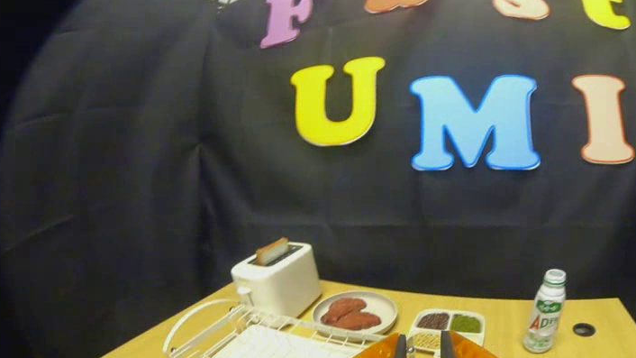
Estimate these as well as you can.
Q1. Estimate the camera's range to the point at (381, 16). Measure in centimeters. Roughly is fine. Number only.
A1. 80

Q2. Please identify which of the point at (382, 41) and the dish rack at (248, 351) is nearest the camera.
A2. dish rack at (248, 351)

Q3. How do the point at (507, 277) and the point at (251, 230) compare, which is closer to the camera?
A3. point at (507, 277)

